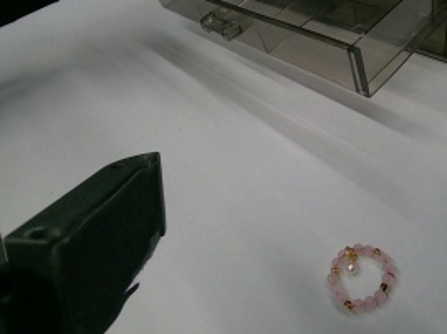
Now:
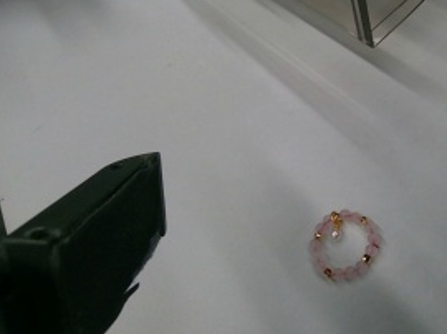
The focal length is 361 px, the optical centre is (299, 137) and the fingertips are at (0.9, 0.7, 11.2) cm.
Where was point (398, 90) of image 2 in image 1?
[394, 136]
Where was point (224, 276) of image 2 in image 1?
[243, 320]
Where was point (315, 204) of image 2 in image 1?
[328, 241]
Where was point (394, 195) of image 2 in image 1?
[403, 228]
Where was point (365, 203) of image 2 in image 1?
[376, 237]
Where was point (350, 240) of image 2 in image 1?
[365, 272]
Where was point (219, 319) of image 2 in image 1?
out of view
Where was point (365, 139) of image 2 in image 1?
[369, 180]
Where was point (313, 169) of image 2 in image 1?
[323, 210]
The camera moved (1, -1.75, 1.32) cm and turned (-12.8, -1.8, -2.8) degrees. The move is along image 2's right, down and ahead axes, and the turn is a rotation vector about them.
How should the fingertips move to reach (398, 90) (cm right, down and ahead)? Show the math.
Match in image 1: (394, 136)
Lens distortion: small
With the camera's turn undone = (394, 136) rotated by (12.8, 1.8, 2.8) degrees = (411, 59)
Disparity in y = 59 − 90 = -31 px
Pixels from centre = 59 − 137 = -78 px
Depth = (focal length × move down − pixels from centre × move ahead) / disparity = (361 × (-1.75) − (-78) × 1.32) / (-31) = (-631.75 − (-102.96)) / (-31) = -528.79 / (-31) = 17.1 cm
Right of the camera = (x − centre x) × depth / focal length = (398 − 299) × 17.1 / 361 = 4.7 cm
Down from the camera = (y − centre y) × depth / focal length = (90 − 137) × 17.1 / 361 = -2.2 cm
From the fingertips = (right, down, depth) − fingertips = (4.7, -2.2, 17.1) − (0.9, 0.7, 11.2) = (3.8, -2.9, 5.9) cm
Between the fingers? no
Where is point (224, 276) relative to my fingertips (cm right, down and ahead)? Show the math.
Match in image 1: (243, 320)
Lens distortion: small
With the camera's turn undone = (243, 320) rotated by (12.8, 1.8, 2.8) degrees = (252, 225)
Disparity in y = 225 − 276 = -51 px
Pixels from centre = 225 − 137 = 88 px
Depth = (focal length × move down − pixels from centre × move ahead) / disparity = (361 × (-1.75) − 88 × 1.32) / (-51) = (-631.75 − 116.16) / (-51) = -747.91 / (-51) = 14.7 cm
Right of the camera = (x − centre x) × depth / focal length = (224 − 299) × 14.7 / 361 = -3.1 cm
Down from the camera = (y − centre y) × depth / focal length = (276 − 137) × 14.7 / 361 = 5.7 cm
From the fingertips = (right, down, depth) − fingertips = (-3.1, 5.7, 14.7) − (0.9, 0.7, 11.2) = (-4.0, 5.0, 3.5) cm
Between the fingers? no
